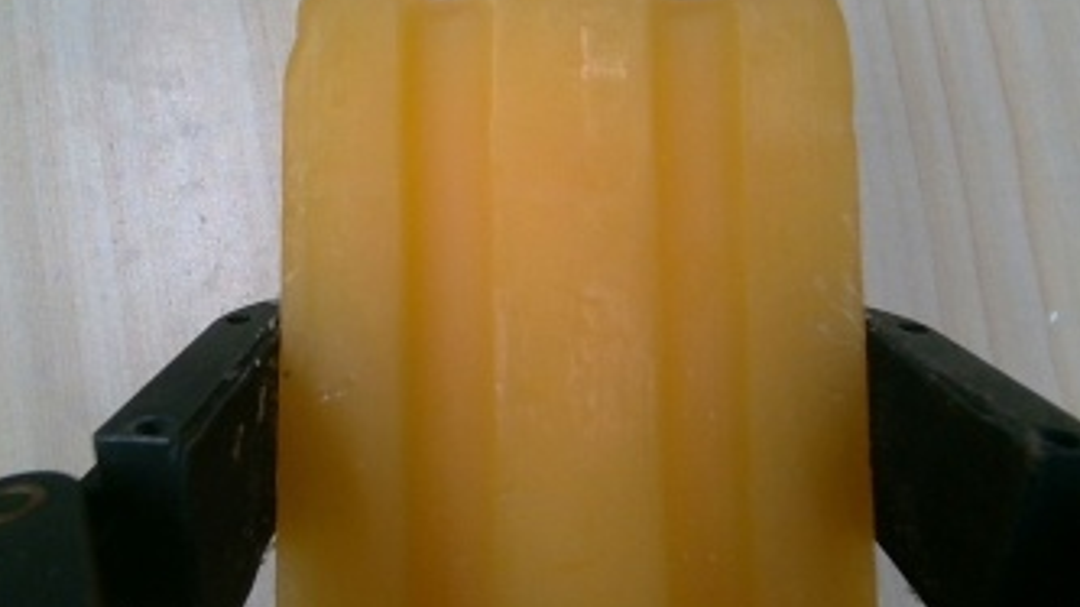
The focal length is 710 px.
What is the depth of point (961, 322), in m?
0.170
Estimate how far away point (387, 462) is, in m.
0.079
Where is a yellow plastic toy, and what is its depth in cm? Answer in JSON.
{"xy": [578, 335], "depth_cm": 7.8}
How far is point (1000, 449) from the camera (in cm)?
6.5
